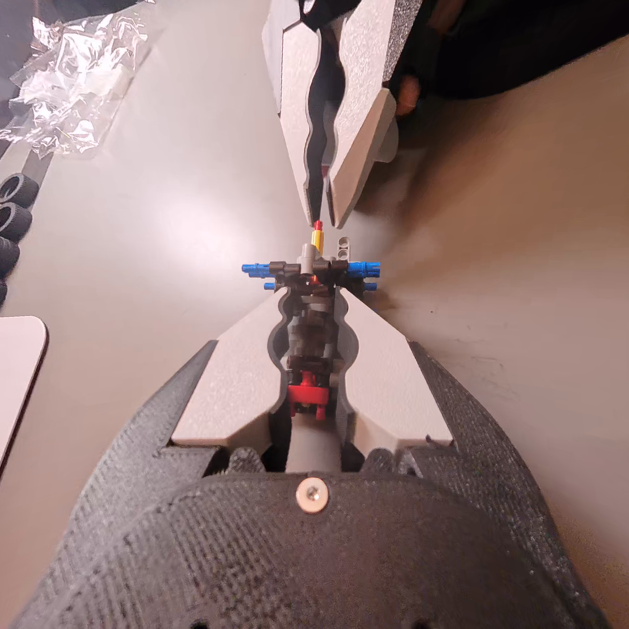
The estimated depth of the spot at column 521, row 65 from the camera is 19 cm.
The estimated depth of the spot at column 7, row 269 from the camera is 27 cm.
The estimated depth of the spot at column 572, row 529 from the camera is 12 cm.
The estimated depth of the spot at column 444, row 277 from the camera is 17 cm.
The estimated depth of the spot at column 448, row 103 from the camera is 21 cm.
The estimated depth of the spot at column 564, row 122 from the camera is 18 cm.
